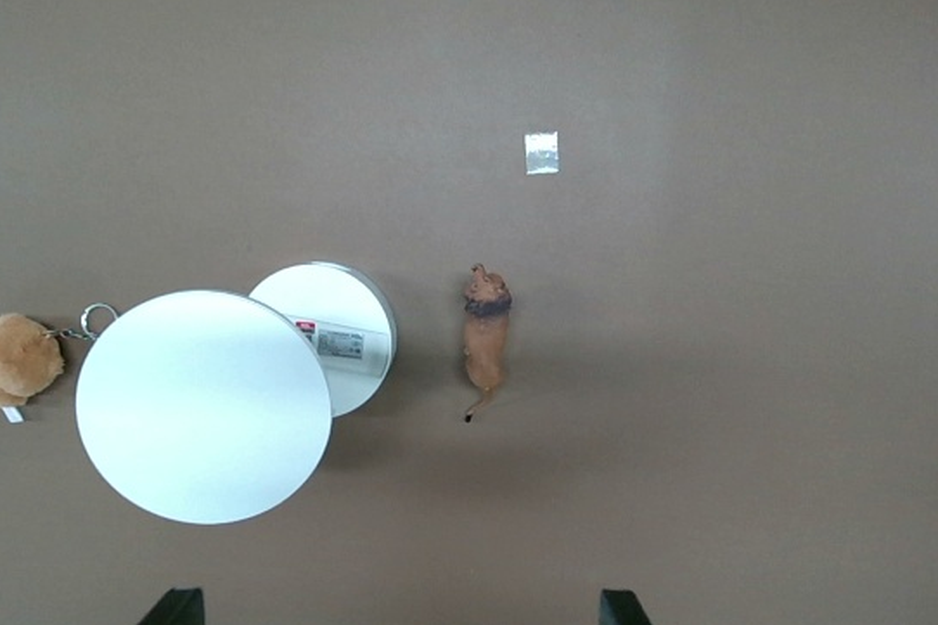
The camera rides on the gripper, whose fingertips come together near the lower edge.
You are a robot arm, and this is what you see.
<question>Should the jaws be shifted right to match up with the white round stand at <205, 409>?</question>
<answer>no</answer>
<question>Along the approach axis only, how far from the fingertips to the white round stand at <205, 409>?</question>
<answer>155mm or so.</answer>
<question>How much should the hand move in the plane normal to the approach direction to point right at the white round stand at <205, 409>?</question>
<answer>The gripper should go 104mm to the left and 22mm up.</answer>
